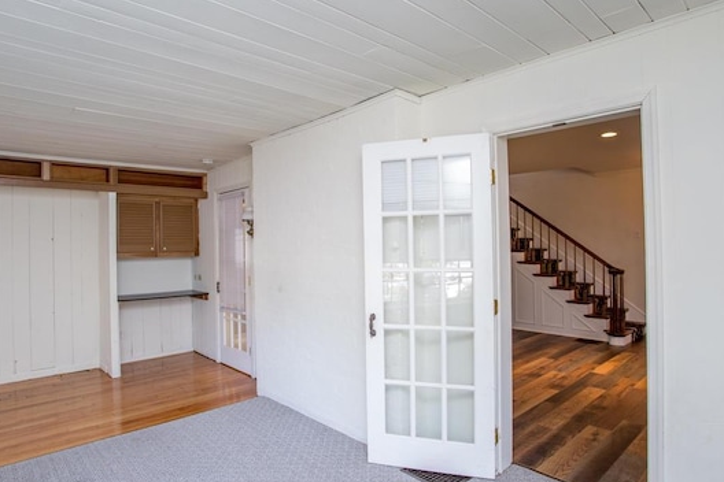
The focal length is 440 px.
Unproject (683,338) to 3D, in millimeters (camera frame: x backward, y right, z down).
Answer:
(-2103, 1497, 459)

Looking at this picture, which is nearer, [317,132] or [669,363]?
[669,363]

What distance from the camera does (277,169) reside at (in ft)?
13.3

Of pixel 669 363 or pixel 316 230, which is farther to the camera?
pixel 316 230

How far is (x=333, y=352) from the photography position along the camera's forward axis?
3.44 m

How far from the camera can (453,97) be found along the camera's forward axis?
3.00 m

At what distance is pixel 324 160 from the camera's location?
353 centimetres

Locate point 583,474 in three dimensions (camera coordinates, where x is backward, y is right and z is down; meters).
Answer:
(-2.78, 1.38, 1.46)

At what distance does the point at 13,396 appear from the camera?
4.25m

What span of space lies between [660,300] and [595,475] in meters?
1.32

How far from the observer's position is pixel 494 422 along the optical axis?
106 inches

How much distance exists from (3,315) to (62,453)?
8.22ft

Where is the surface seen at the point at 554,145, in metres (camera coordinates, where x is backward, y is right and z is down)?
(-5.17, 2.22, -1.10)

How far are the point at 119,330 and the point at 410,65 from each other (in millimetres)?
4891

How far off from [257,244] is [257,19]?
2616 millimetres

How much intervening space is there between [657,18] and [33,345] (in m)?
6.23

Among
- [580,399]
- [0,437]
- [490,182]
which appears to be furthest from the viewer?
[580,399]

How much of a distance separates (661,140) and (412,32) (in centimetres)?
130

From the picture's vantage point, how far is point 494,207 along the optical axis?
2.80m

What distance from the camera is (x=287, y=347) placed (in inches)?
155

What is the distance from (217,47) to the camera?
225 centimetres

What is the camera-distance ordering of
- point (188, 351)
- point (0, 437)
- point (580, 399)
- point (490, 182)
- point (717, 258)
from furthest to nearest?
point (188, 351), point (580, 399), point (0, 437), point (490, 182), point (717, 258)

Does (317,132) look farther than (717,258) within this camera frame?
Yes
